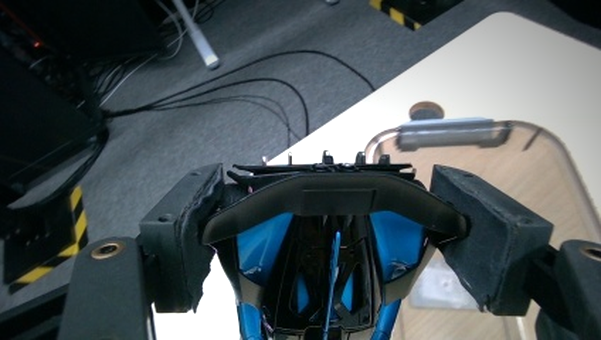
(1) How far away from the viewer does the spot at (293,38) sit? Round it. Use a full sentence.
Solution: From where the picture was taken, the spot at (293,38) is about 162 centimeters away.
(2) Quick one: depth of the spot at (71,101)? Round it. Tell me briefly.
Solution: The scene depth at the spot at (71,101) is 148 centimeters.
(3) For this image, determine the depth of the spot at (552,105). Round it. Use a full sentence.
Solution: Along the camera's viewing axis, the spot at (552,105) is 41 centimeters out.
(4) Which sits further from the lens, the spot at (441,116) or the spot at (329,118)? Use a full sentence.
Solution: Of the spot at (329,118) and the spot at (441,116), the more remote from the camera is the spot at (329,118).
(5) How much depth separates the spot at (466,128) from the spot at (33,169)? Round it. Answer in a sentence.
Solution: The depth of the spot at (33,169) minus the depth of the spot at (466,128) comes out to 108 centimeters.
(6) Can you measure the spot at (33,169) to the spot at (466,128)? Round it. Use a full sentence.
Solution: The spot at (33,169) and the spot at (466,128) sit about 173 centimeters from each other.
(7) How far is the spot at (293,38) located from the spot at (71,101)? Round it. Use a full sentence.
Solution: Going straight from the spot at (293,38) to the spot at (71,101) covers 113 centimeters.
